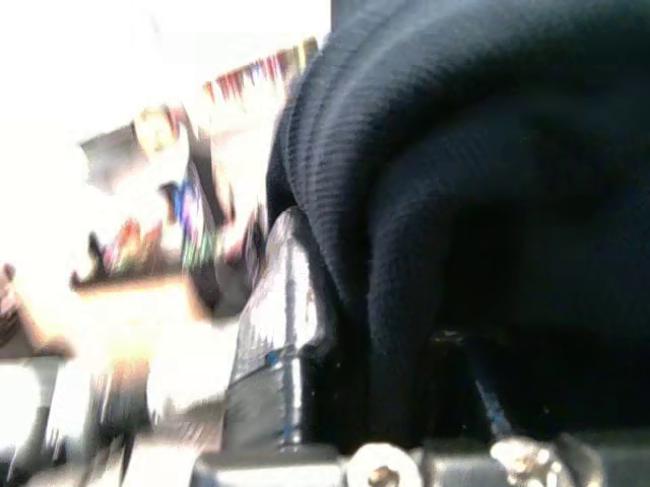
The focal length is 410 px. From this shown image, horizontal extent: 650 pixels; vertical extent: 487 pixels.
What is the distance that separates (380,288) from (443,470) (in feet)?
0.098

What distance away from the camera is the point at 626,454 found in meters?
0.058

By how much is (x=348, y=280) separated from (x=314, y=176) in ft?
0.053

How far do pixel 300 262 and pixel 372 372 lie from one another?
2.1cm

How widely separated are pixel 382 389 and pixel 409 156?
0.035 metres

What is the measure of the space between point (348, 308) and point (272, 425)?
0.026 m

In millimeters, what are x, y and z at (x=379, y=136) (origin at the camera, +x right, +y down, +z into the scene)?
(7, -13, 53)

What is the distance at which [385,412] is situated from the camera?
6.4 centimetres

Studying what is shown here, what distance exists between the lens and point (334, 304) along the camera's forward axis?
6.1 cm

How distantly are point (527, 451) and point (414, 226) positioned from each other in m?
0.040

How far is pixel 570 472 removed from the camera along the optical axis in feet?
0.193

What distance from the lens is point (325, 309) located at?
60mm

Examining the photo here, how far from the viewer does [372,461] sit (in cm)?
6.2

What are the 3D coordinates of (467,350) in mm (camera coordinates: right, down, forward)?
(21, 17, 61)

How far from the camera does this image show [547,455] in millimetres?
61

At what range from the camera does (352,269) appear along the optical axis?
6.0cm

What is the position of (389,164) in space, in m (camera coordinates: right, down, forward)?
(0.009, -0.010, 0.055)

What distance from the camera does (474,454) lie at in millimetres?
61
